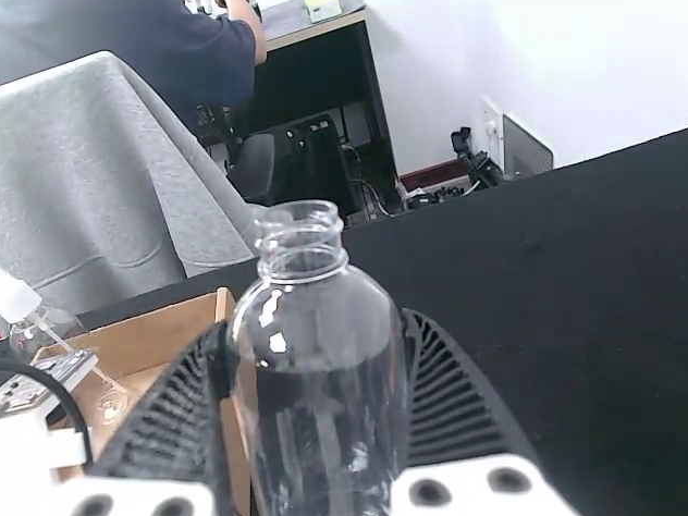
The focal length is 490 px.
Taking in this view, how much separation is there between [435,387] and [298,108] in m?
1.454

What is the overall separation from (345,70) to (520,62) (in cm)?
56.9

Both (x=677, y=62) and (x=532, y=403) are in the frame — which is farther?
(x=677, y=62)

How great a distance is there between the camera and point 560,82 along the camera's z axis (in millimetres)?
919

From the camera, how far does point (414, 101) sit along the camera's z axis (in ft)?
4.977

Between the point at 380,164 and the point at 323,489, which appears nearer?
the point at 323,489

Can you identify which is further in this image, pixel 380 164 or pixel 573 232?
pixel 380 164

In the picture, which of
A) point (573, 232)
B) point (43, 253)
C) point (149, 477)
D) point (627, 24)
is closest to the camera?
point (149, 477)

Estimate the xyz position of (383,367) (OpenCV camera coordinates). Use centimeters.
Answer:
(1.0, 2.6, 12.0)

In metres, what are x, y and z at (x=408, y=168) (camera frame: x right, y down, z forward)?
(0.215, -0.298, 1.637)

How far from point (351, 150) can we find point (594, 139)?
815 mm

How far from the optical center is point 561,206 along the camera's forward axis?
40.6 cm

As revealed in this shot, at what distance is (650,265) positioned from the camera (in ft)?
1.094

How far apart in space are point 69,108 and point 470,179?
1126 mm

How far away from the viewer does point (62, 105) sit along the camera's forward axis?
1.749 ft

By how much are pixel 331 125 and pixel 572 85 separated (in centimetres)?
72.2

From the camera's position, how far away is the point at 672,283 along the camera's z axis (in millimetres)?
317

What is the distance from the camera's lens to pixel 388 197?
1.575 metres

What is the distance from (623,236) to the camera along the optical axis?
1.181 ft

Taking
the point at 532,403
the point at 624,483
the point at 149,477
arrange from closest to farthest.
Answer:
the point at 149,477, the point at 624,483, the point at 532,403

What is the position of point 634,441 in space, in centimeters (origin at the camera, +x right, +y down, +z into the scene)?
(14.4, 9.1, 24.9)

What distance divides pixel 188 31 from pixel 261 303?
665 mm

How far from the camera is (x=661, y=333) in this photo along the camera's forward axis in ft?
0.958
